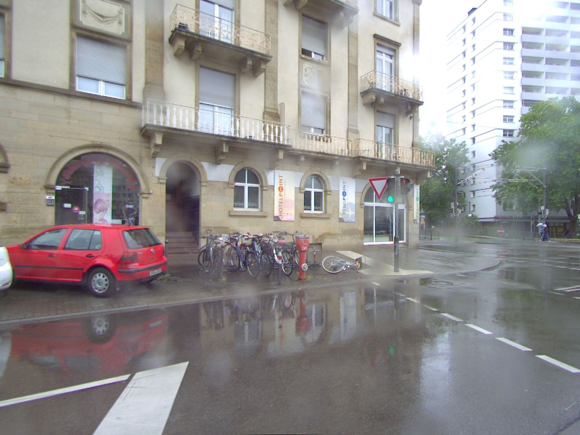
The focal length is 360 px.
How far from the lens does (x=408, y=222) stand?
21.3 m

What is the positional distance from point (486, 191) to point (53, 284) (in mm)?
78770

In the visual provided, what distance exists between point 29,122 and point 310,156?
1102cm

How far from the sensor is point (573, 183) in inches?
2083

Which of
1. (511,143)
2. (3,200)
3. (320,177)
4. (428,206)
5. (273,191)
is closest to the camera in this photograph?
(3,200)

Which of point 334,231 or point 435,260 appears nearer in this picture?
point 435,260

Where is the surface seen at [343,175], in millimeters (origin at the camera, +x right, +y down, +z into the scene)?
(2781, -2092, 18482)

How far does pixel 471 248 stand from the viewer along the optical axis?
31454mm

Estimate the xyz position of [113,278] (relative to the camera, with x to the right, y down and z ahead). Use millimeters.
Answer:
(-3600, 1209, 7216)

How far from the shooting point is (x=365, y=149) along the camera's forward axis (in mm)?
18161

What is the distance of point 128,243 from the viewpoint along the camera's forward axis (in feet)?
24.5

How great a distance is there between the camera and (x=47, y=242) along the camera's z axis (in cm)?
758

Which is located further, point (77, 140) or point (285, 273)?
point (77, 140)

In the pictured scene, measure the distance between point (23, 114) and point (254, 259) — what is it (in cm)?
863

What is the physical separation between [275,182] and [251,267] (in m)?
7.09

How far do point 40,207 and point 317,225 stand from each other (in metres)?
11.2

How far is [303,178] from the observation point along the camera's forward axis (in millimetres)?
17038

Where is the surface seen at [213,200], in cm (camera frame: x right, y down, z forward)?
(-312, -66, 1453)

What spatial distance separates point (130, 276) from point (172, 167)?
11.1m

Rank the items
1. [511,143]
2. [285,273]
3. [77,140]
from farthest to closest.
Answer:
[511,143], [77,140], [285,273]

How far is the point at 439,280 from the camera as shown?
9733 millimetres

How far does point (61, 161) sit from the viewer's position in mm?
11747

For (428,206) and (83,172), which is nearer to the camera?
(83,172)
